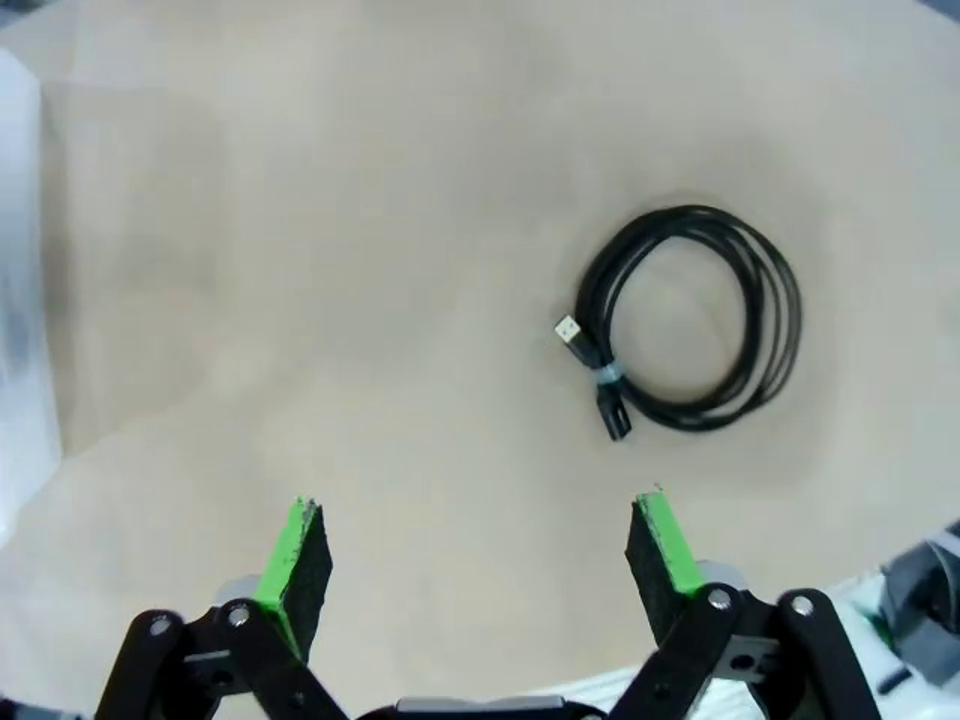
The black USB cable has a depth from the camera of 37.3cm.
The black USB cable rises 1.8cm from the table.
